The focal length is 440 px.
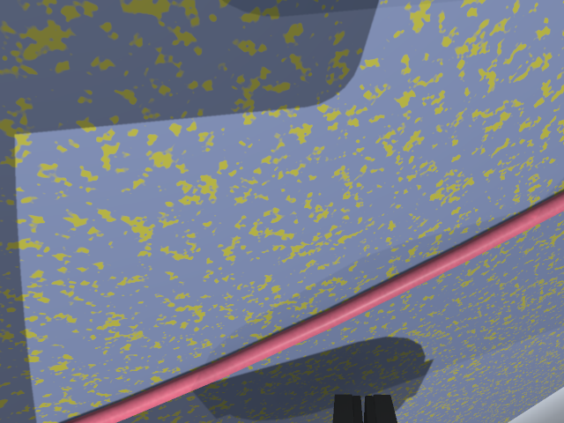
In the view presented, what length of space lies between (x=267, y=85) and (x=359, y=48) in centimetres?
1.2

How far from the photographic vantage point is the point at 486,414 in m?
0.209

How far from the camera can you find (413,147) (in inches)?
2.68

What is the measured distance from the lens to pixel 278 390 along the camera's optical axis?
0.114 m

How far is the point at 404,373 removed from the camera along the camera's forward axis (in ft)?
0.441

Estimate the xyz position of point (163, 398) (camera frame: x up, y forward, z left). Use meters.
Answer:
(-0.038, 0.091, 0.024)

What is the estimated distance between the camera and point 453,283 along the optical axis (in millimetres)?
104

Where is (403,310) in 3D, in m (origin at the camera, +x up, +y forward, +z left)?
(-0.024, 0.105, -0.030)

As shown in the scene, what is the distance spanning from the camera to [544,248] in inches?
4.17

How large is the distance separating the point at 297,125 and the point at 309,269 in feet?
0.106

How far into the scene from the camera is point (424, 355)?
0.129 metres

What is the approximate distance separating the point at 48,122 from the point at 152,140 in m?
0.011

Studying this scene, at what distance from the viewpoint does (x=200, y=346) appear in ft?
0.289

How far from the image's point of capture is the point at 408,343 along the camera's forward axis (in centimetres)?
11.9

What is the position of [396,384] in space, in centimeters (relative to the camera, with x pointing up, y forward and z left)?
(-5.6, 13.9, -3.7)
